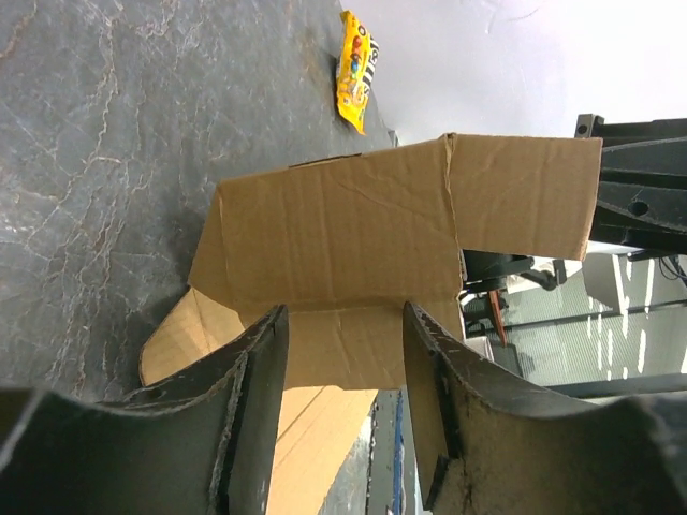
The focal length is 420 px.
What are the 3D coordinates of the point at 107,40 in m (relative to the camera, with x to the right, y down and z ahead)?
(-0.100, -0.090, 0.171)

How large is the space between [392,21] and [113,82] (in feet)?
1.784

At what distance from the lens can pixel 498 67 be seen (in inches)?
25.72

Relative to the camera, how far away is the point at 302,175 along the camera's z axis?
0.156 meters

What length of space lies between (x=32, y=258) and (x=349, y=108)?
15.05 inches

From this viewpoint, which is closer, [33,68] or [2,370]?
[2,370]

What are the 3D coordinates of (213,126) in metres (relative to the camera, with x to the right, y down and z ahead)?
(-0.075, -0.072, 0.229)

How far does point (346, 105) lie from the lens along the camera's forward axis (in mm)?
452

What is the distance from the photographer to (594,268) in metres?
1.123

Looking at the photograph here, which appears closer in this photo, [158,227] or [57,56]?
[57,56]

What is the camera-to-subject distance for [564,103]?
0.691 m

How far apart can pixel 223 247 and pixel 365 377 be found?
0.246ft

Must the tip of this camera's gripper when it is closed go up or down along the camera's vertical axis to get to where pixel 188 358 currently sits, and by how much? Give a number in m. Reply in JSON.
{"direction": "down", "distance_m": 0.023}

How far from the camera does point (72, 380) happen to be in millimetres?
130

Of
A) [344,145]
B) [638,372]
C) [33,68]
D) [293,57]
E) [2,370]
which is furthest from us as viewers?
[638,372]

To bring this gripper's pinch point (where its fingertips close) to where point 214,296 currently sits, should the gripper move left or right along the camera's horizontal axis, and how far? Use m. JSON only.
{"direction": "left", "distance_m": 0.054}

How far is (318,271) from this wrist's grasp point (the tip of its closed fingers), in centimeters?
1.9

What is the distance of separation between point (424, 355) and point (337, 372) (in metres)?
0.067

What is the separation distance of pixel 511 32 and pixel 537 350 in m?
3.857

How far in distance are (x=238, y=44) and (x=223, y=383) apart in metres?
0.263

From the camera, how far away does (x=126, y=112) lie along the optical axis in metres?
0.173

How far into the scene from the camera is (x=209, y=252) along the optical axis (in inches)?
6.69

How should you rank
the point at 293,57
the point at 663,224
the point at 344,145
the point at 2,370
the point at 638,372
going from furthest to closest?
1. the point at 638,372
2. the point at 344,145
3. the point at 293,57
4. the point at 663,224
5. the point at 2,370

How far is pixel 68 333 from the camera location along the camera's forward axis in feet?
0.432

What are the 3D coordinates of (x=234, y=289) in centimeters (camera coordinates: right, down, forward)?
(-4.6, 1.2, 16.7)

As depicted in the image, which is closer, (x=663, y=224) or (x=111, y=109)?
(x=111, y=109)

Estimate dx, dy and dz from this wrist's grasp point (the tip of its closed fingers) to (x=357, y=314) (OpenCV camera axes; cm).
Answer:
(0.5, 0.1, 0.6)
